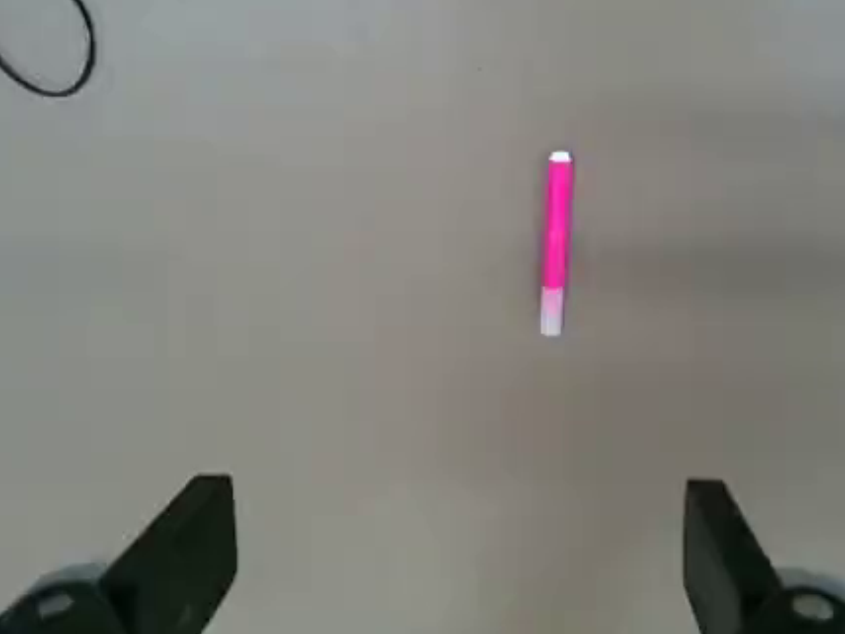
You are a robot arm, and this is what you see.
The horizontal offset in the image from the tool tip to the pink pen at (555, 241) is 1.5 inches right.
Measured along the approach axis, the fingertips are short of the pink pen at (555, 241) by 15.3 inches.
